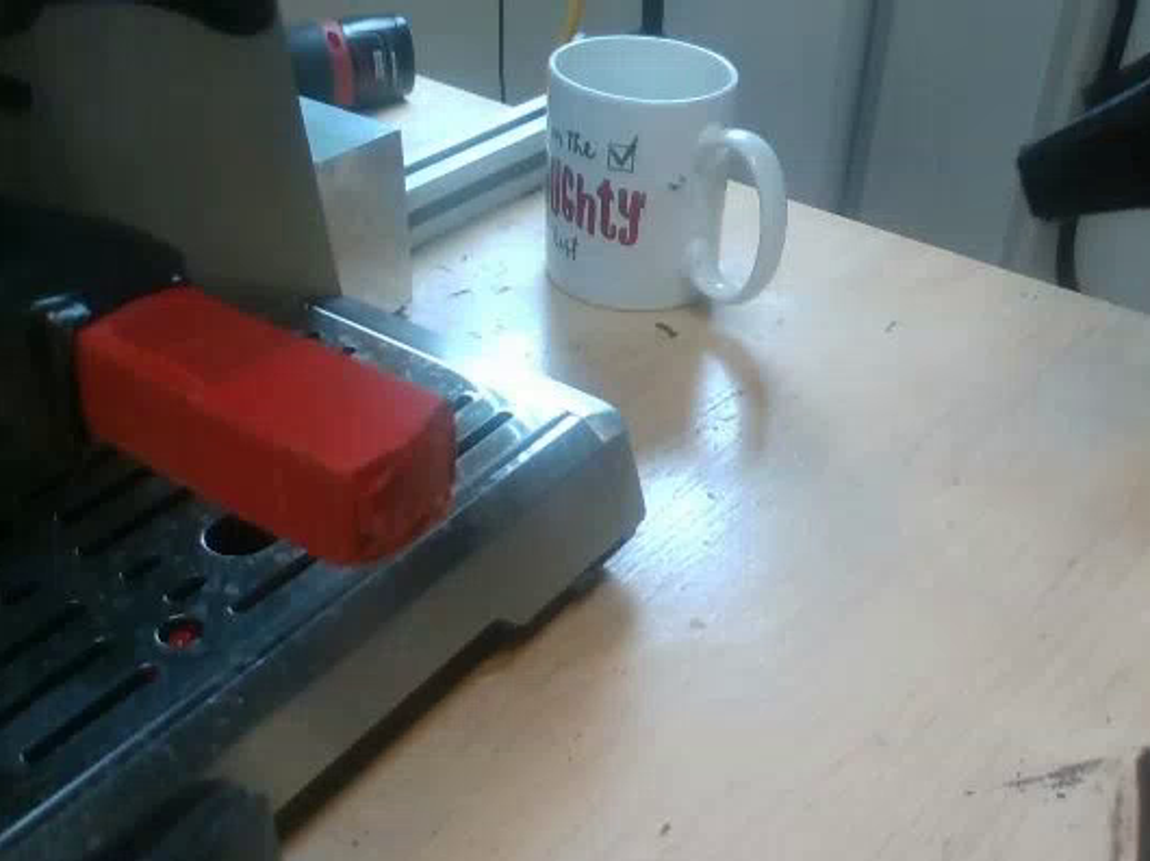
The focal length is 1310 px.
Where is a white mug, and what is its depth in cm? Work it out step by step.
Position in the image: (643, 146)
Endpoints: (550, 173), (782, 173)
Span in the image = 782 - 550 = 232 px
Actual span ≈ 10.1 cm
Depth = focal length × actual span / span in the image = 1310 × 10.1 / 232 = 57.0 cm
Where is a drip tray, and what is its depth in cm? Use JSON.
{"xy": [150, 649], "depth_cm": 31.9}
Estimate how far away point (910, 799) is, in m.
0.38
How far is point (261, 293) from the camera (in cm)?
43.3
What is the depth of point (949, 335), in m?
0.59
